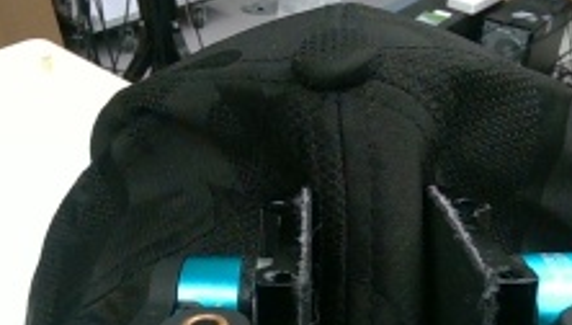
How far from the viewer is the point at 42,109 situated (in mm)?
637

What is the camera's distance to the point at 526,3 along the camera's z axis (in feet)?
5.724

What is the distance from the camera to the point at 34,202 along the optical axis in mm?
497

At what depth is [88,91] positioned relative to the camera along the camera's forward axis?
0.667 m

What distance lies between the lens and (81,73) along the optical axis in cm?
73.1

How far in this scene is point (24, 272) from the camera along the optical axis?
1.401 feet

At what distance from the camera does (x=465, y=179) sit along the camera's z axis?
0.120m

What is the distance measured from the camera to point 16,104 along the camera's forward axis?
2.123ft

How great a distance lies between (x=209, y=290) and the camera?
8.1cm
